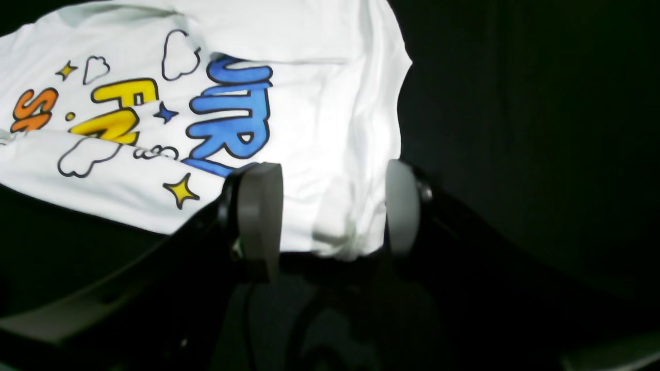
Depth to the spot at pixel 31,278, please.
[1] 24 cm
[2] 16 cm
Answer:
1
Depth to the spot at pixel 132,179, please.
[1] 15 cm
[2] 24 cm
Answer:
2
Depth to the spot at pixel 501,212, please.
[1] 107 cm
[2] 25 cm
[3] 52 cm
[4] 12 cm
Answer:
2
Depth to the spot at pixel 4,228, please.
[1] 6 cm
[2] 52 cm
[3] 25 cm
[4] 12 cm
Answer:
3
Depth to the spot at pixel 66,22, please.
[1] 69 cm
[2] 33 cm
Answer:
2
Depth to the spot at pixel 279,349, please.
[1] 22 cm
[2] 48 cm
Answer:
1
Distance of the spot at pixel 31,278 relative to the spot at pixel 501,212?
[1] 9 cm
[2] 86 cm
[3] 41 cm
[4] 20 cm
Answer:
3
